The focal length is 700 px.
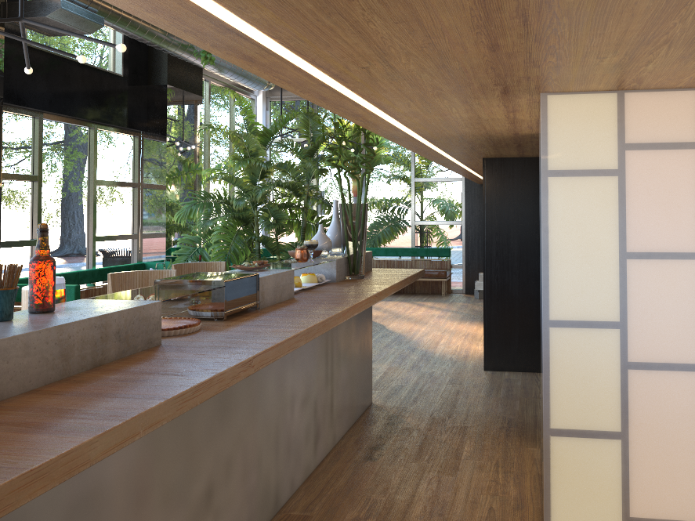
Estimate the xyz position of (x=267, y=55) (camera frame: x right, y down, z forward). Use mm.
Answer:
(-266, -678, 2278)

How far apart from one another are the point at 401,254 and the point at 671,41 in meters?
11.1

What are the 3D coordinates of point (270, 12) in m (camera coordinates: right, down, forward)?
(-0.20, -0.64, 1.78)

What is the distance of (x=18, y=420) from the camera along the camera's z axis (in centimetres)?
166

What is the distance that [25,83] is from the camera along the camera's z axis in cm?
751

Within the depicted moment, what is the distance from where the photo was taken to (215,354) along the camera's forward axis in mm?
2337

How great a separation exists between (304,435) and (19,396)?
7.74 ft

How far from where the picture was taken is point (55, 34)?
23.8ft

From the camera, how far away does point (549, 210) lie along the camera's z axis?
2.95 metres

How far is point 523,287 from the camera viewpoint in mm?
6493

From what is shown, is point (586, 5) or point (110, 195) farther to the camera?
point (110, 195)

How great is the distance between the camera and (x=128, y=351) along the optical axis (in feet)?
7.70

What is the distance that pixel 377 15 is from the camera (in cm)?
178

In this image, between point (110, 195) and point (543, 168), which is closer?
point (543, 168)

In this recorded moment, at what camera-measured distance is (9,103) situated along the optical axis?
732 cm

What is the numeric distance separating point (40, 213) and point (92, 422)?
7.00 m

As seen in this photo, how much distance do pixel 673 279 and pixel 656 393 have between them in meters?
0.49

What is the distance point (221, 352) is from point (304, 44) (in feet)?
3.38

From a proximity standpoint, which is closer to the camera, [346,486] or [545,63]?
[545,63]

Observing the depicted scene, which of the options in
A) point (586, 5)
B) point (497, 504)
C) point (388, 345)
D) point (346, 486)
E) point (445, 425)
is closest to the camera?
point (586, 5)

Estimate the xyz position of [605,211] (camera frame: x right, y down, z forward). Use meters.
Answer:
(1.10, -0.21, 2.89)

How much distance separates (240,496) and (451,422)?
221 cm

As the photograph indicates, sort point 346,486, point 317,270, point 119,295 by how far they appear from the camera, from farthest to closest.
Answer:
1. point 317,270
2. point 346,486
3. point 119,295
